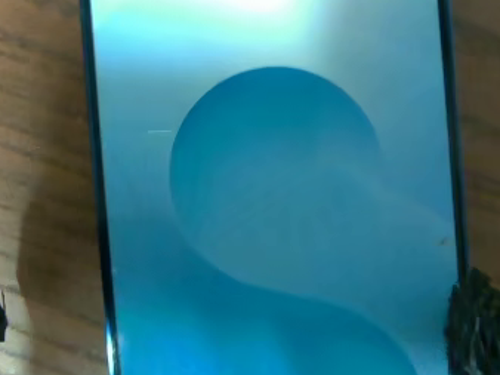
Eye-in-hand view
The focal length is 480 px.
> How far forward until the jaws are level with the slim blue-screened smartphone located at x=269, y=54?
Around 25 millimeters to go.
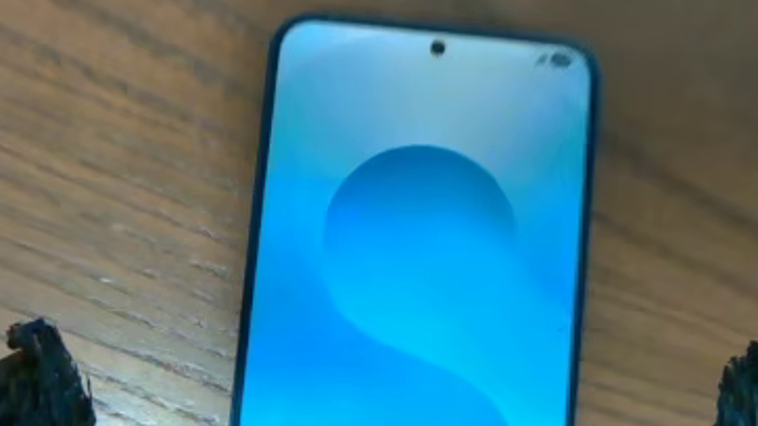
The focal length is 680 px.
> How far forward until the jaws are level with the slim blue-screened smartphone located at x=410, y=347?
Around 42 millimeters to go.
